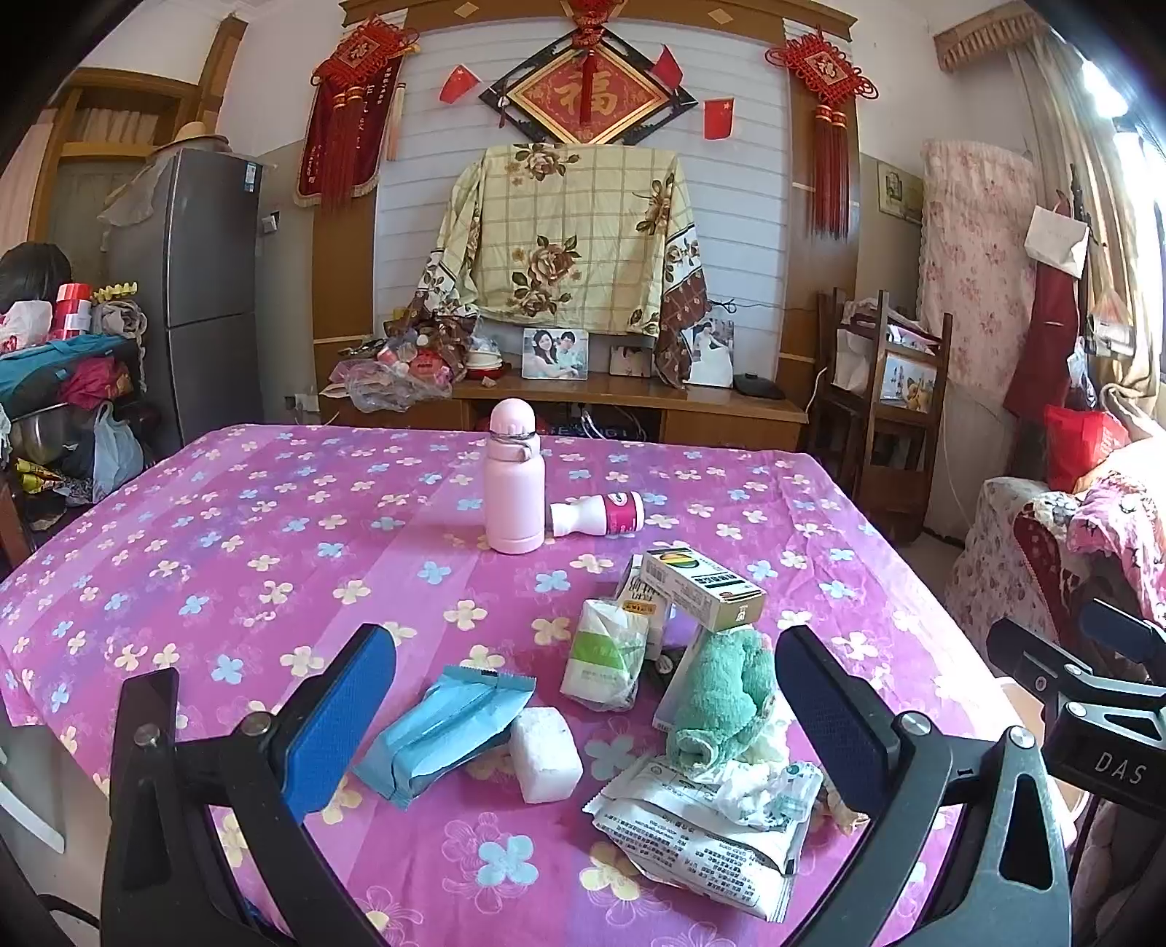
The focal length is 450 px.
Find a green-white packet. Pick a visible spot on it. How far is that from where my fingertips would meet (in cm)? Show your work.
Where the fingertips would meet: at (580, 617), depth ~ 13.1 cm
Green-white packet: at (602, 649), depth ~ 31.2 cm
Ahead = object depth - fingertip depth = 31.2 - 13.1 = 18.1 cm
Right of the fingertips ~ 1.5 cm
Down from the fingertips ~ 7.3 cm
Total distance = sqrt(ahead**2 + right**2 + down**2) = sqrt(18.1**2 + 1.5**2 + 7.3**2) = 19.6 cm
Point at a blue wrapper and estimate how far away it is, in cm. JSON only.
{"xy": [445, 722], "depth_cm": 24.2}
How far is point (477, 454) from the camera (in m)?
0.779
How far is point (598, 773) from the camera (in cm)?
25.5
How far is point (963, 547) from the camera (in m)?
1.316
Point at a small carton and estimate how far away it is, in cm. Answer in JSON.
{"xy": [700, 587], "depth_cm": 31.5}
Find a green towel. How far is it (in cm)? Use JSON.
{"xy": [722, 700], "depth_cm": 23.3}
